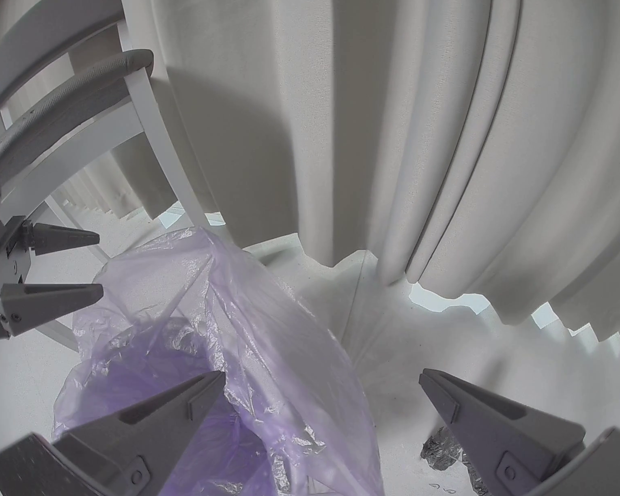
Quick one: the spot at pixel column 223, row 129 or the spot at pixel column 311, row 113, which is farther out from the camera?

the spot at pixel column 223, row 129

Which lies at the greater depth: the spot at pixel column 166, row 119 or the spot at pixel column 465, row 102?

the spot at pixel column 166, row 119

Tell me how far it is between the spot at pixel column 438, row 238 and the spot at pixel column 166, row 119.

420mm

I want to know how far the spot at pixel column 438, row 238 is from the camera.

299mm

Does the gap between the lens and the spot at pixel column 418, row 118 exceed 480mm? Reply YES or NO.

NO

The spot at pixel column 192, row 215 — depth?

305mm

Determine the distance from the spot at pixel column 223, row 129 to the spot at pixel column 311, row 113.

156mm

